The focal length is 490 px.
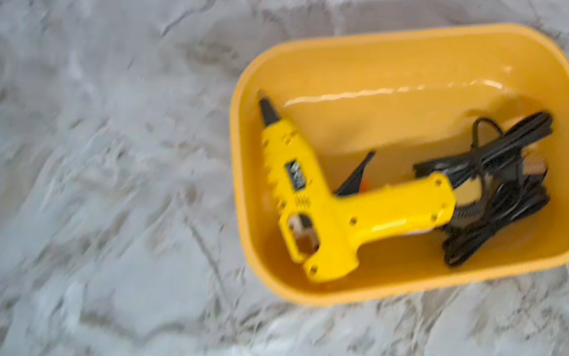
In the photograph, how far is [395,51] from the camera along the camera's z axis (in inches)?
13.55

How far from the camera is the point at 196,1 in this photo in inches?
16.26

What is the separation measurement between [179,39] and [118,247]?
155 millimetres

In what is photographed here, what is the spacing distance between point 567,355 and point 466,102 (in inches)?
7.84

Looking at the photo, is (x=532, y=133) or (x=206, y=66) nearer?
(x=532, y=133)

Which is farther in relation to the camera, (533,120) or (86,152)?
(86,152)

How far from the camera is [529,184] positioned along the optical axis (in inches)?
13.63

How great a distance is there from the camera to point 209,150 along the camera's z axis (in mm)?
389

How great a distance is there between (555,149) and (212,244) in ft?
0.862

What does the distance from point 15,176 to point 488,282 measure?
35.3cm

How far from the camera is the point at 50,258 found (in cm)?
37.7

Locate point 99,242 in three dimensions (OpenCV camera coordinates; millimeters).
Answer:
(-125, 42, 378)

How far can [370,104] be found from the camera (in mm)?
385

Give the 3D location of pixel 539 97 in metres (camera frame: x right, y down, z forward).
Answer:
(0.198, -0.058, 0.352)

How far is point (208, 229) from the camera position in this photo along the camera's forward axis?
0.376 metres

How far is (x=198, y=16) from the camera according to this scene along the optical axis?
1.347ft

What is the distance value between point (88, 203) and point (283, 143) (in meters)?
0.150

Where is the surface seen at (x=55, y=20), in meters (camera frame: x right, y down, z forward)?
(-0.170, -0.114, 0.413)

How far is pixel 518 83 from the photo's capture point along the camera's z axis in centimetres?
36.6

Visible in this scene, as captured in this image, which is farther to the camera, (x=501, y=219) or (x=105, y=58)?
(x=105, y=58)

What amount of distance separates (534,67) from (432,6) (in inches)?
4.15
